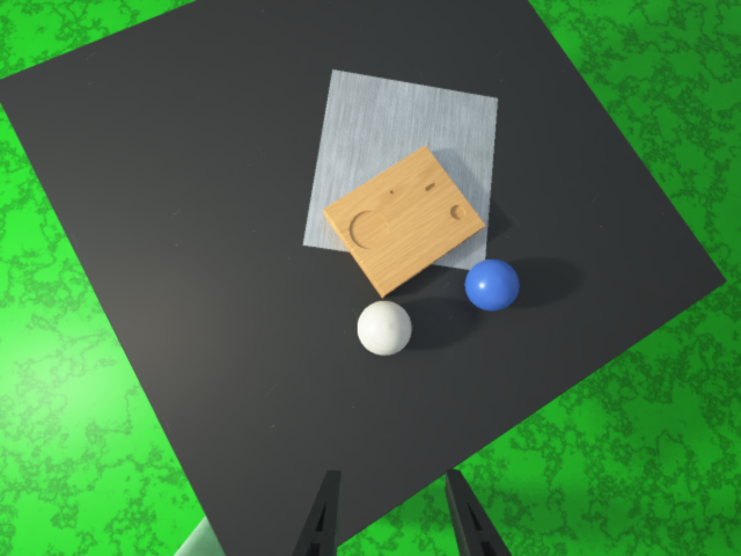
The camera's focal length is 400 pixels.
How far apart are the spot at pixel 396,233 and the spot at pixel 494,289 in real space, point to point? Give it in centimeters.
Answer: 14.3
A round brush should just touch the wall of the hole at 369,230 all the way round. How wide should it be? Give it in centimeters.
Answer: 5.2
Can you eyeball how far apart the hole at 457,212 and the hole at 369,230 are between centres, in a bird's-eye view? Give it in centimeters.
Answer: 12.3
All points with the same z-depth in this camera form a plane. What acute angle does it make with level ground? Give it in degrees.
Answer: 11
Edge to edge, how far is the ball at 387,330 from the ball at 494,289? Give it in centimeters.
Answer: 8.4
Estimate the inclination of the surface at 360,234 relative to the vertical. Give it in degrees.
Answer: 90
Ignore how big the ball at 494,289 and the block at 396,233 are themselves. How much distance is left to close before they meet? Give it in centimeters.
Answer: 3.5
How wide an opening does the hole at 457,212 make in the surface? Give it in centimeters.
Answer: 2.1
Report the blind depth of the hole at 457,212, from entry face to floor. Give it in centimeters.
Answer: 0.5
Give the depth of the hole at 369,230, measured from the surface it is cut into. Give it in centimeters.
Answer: 0.3
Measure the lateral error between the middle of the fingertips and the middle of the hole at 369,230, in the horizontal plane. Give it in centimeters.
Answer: 19.9
